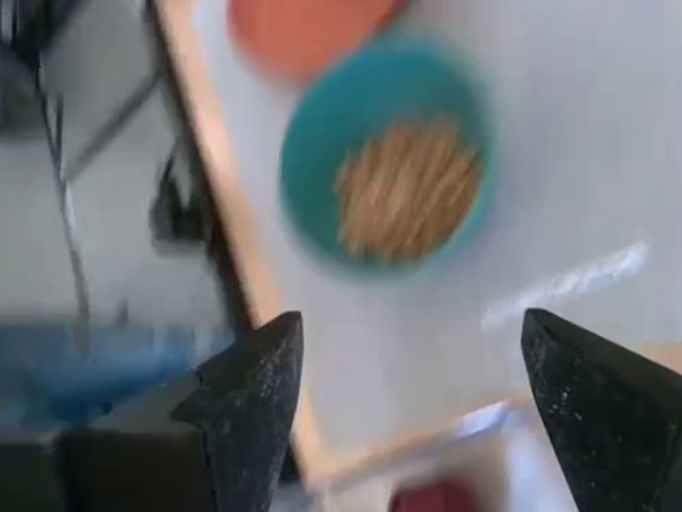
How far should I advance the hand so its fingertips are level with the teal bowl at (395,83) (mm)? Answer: 235 mm.
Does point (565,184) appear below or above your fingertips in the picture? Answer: Above.
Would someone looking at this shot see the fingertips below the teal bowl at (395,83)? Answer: Yes.
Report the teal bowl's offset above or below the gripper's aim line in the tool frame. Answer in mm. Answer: Up by 55 mm.
